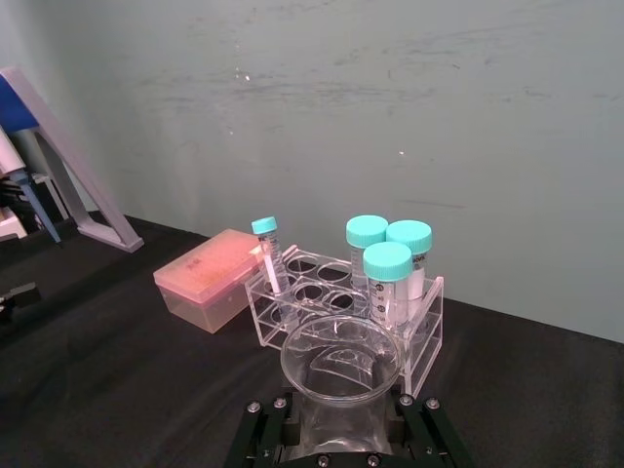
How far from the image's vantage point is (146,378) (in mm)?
362

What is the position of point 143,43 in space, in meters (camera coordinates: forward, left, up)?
(0.887, 0.391, 0.446)

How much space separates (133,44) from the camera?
2.980 feet

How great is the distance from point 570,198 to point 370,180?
316mm

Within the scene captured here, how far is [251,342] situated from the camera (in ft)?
1.267

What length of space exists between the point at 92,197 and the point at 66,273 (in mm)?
118

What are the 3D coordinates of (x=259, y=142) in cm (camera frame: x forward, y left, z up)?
(82.9, 11.2, 19.8)

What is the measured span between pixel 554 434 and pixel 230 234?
0.376 meters

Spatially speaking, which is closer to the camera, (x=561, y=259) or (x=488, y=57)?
(x=488, y=57)

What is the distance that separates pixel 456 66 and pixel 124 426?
0.591 m

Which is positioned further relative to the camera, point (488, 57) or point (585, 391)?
point (488, 57)

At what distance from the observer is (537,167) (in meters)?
0.550

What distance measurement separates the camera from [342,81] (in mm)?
656

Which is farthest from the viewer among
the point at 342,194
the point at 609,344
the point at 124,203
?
the point at 124,203

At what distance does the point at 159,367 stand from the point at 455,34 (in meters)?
0.560

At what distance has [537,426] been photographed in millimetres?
277

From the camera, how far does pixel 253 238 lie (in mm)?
464

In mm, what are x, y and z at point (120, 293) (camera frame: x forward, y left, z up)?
(494, 247, -77)

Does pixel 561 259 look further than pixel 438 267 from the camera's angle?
No

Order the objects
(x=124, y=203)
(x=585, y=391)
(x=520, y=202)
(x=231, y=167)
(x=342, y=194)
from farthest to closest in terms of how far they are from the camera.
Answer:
(x=124, y=203) > (x=231, y=167) > (x=342, y=194) > (x=520, y=202) > (x=585, y=391)

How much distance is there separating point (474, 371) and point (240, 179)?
2.354 feet

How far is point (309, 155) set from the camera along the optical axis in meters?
0.769

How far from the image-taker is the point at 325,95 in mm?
687
